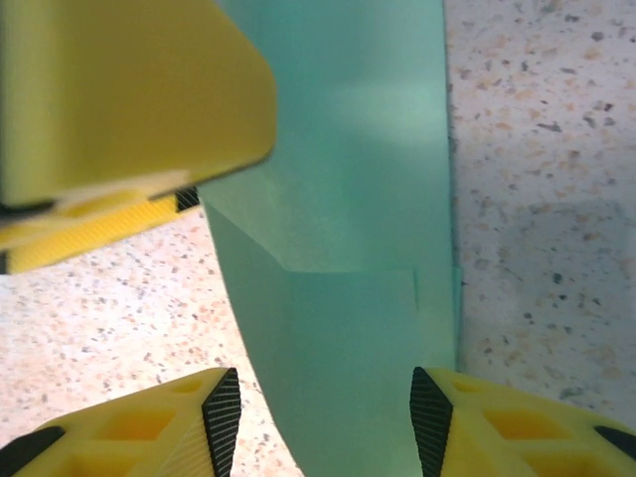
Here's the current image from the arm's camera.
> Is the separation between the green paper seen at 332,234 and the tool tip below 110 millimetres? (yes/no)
Yes
